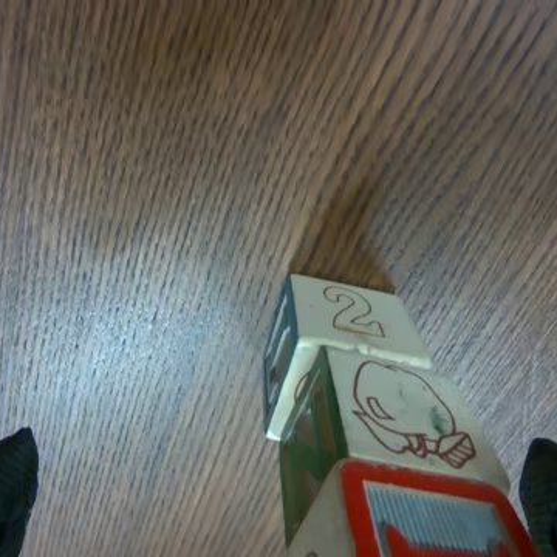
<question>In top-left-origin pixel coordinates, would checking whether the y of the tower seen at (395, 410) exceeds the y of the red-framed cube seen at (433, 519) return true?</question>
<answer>no</answer>
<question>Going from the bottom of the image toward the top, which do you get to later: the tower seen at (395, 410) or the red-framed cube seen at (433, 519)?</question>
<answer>the tower</answer>
